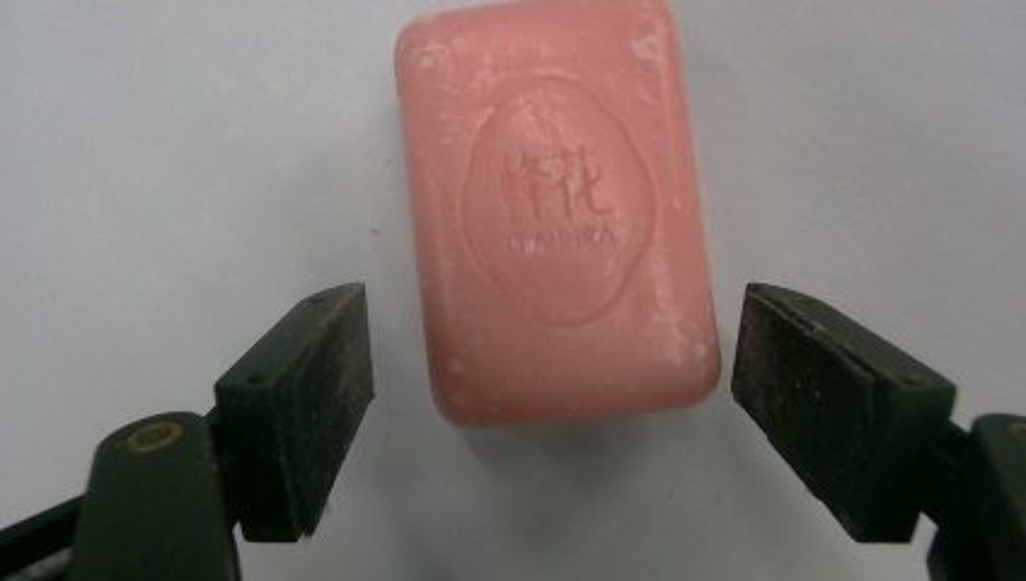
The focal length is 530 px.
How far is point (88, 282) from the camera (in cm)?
12.4
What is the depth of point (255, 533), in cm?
6.8
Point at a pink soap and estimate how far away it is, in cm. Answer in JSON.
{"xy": [557, 211], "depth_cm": 8.9}
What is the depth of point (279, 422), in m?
0.064
